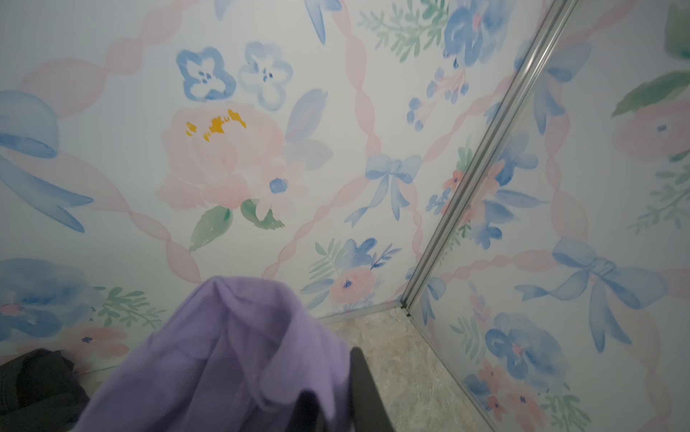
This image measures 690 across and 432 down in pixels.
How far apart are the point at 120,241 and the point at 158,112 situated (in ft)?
0.597

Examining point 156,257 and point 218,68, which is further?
point 156,257

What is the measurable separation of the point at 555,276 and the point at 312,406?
24.12 inches

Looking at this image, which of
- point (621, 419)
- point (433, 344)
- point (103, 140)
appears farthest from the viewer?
point (433, 344)

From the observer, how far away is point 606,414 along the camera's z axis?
1.406 feet

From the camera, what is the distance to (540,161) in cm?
51.8

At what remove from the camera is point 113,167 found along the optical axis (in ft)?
0.960

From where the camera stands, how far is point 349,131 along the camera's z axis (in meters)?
0.423

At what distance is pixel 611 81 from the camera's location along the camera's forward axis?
1.425ft

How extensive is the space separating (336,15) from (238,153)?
0.733 ft

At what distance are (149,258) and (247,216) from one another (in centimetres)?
15.3

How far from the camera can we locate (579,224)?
0.464 metres

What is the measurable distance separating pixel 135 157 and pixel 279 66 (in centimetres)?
21.3

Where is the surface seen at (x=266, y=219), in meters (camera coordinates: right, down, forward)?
(-0.140, 0.007, 0.430)

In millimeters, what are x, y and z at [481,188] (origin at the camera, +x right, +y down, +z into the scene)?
(345, -63, 618)

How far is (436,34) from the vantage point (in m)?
0.411

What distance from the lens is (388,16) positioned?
363 mm

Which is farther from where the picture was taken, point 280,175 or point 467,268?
point 467,268

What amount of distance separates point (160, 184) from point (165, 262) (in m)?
0.126

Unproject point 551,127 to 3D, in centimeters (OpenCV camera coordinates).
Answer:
(42.0, -16.8, 50.3)

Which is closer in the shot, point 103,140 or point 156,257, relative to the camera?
point 103,140

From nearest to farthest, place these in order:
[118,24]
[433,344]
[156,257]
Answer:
[118,24], [156,257], [433,344]

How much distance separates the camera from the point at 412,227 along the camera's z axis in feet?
2.108
